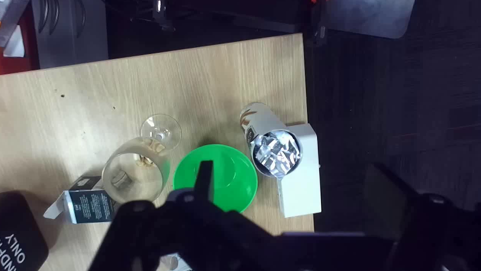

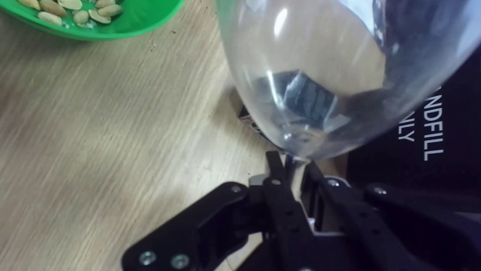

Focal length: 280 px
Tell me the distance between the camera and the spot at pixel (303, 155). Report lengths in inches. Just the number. 5.1
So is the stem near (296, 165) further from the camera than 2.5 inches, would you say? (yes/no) Yes
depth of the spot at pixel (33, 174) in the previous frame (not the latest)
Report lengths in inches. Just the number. 21.6
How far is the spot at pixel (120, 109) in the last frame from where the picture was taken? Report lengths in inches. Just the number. 9.1
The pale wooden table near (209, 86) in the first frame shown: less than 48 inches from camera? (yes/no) Yes
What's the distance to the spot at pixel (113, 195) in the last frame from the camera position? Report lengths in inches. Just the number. 8.6
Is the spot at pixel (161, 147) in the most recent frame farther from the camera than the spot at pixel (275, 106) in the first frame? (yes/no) No
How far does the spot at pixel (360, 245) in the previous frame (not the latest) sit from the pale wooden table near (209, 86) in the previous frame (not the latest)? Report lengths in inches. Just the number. 18.7
